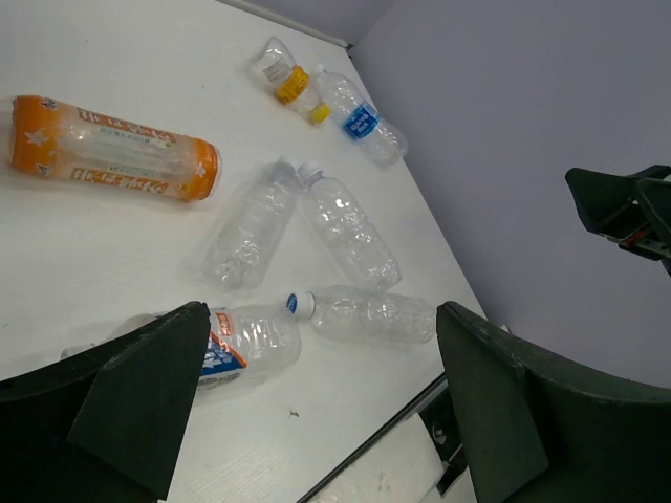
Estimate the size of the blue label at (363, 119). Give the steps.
True size: about 6.3 cm
Endpoints: (349, 134), (374, 109)
Size in the image = sqrt((374 - 349)^2 + (134 - 109)^2) = 35 px
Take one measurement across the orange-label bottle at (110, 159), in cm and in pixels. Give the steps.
True size: about 6.0 cm
Endpoints: (104, 184), (120, 120)
Size in the image = sqrt((120 - 104)^2 + (184 - 120)^2) = 66 px
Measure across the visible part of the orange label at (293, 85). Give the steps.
True size: about 5.6 cm
Endpoints: (281, 100), (304, 72)
Size in the image = sqrt((304 - 281)^2 + (100 - 72)^2) = 36 px
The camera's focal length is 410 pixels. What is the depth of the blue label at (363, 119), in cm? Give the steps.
Distance = focal length * true size / size in the image = 410 * 6.3 / 35 = 73.8 cm
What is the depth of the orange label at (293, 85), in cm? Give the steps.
Distance = focal length * true size / size in the image = 410 * 5.6 / 36 = 63.8 cm
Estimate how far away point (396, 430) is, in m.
0.523
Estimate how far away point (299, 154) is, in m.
0.631
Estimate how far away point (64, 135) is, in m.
0.330
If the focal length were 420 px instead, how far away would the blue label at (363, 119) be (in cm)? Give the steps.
Distance = focal length * true size / size in the image = 420 * 6.3 / 35 = 75.6 cm
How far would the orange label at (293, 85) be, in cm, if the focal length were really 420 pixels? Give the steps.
Distance = focal length * true size / size in the image = 420 * 5.6 / 36 = 65.3 cm
